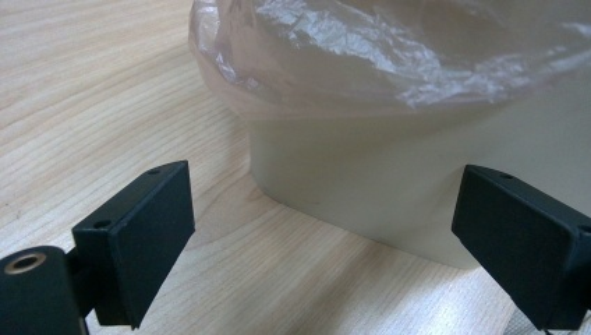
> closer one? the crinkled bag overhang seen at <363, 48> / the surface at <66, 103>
the crinkled bag overhang seen at <363, 48>
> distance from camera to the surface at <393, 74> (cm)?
8.3 centimeters
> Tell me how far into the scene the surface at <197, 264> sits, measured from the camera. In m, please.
0.135 meters
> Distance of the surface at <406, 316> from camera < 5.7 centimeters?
nope
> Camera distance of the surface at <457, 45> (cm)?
8.0 centimeters
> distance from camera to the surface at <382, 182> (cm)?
11.1 centimeters
